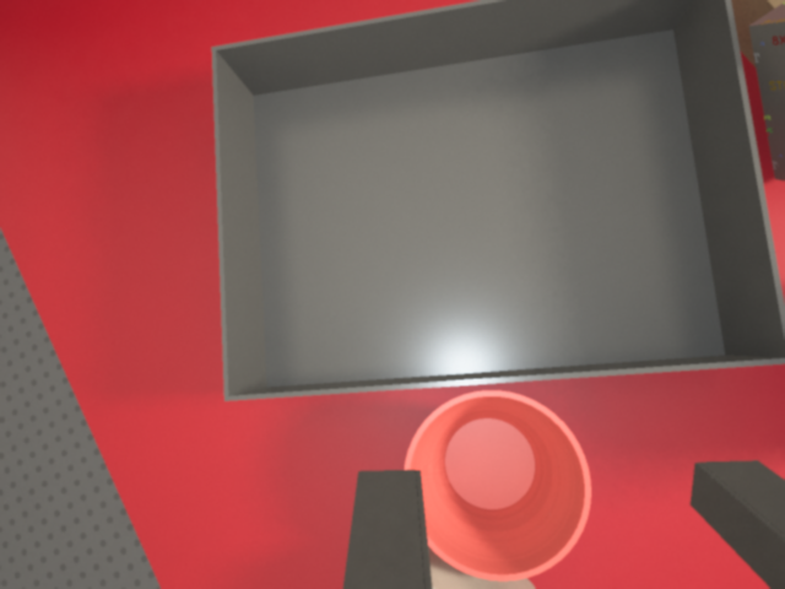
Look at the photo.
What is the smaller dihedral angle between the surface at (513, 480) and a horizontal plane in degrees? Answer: About 0 degrees
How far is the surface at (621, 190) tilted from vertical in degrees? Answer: About 90 degrees
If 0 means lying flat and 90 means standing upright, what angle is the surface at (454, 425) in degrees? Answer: About 62 degrees
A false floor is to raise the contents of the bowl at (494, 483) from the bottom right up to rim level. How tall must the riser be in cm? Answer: About 4 cm
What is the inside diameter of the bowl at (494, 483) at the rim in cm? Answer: About 9 cm
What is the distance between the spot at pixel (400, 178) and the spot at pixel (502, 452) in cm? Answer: About 18 cm
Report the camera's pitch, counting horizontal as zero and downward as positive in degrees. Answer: About 80 degrees
